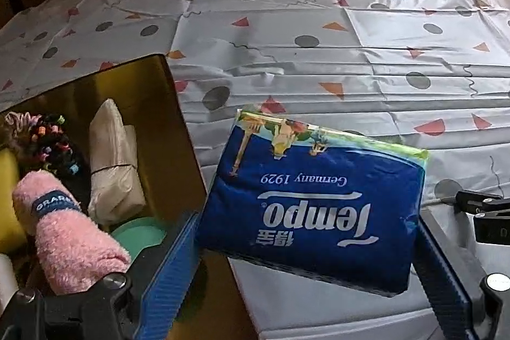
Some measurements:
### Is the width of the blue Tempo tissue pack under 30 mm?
No

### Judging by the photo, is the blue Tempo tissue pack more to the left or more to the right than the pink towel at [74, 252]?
Right

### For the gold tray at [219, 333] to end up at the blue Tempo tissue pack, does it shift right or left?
Right

